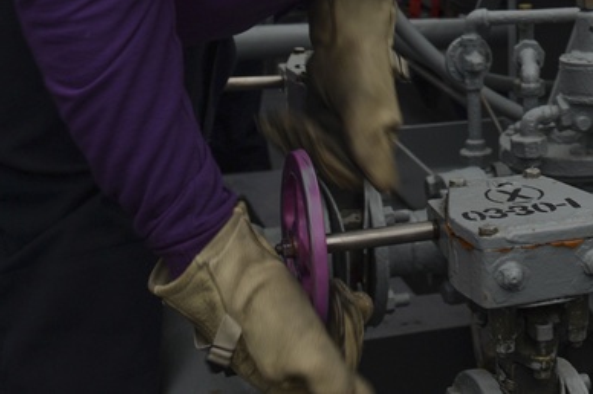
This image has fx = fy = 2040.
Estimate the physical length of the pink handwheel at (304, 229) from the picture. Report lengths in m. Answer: 0.17 m
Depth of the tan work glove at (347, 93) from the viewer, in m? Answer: 2.25 m
